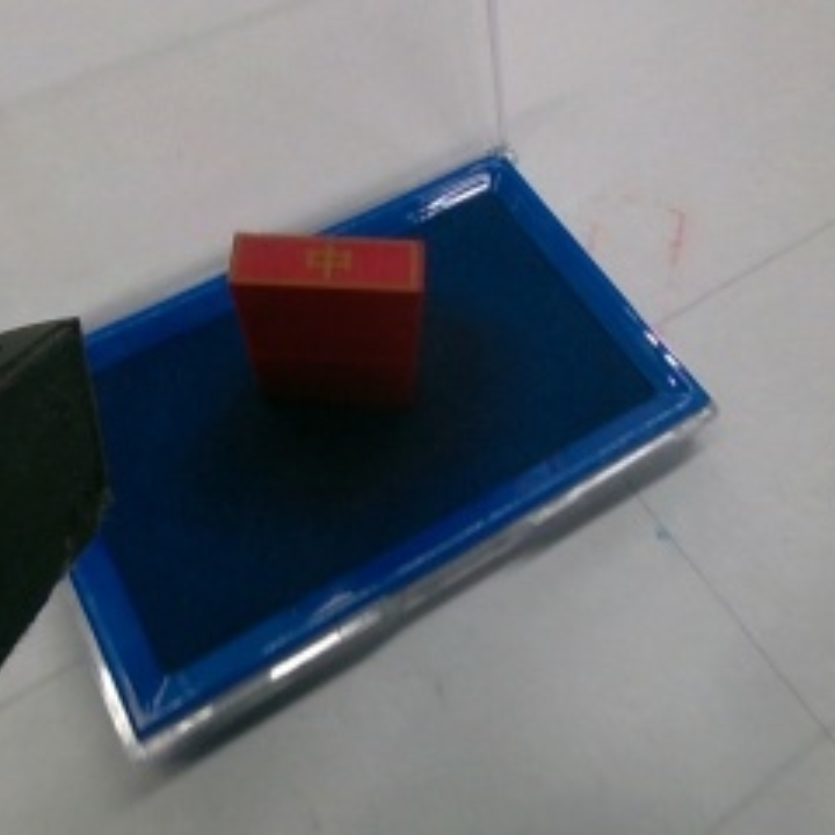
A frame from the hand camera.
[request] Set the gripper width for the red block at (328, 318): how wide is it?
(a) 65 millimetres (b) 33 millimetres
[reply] b
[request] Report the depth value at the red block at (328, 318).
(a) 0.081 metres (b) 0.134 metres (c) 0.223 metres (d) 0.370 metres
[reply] b
